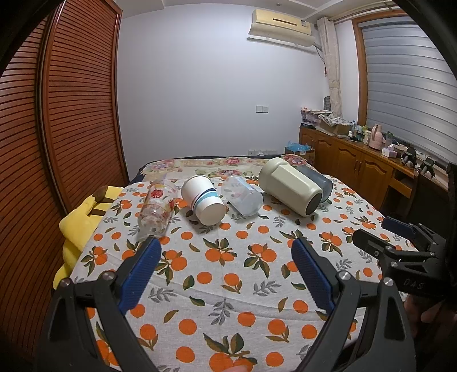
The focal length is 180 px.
### Suppose a light puff of air blows the paper cup slightly toward the camera's right. Do the paper cup and the yellow plush toy end up closer together or further apart?
Further apart.

### Imagine arms parked at each side of the frame. Which arm, left or right, would need to stretch less to reach the yellow plush toy?
Left.

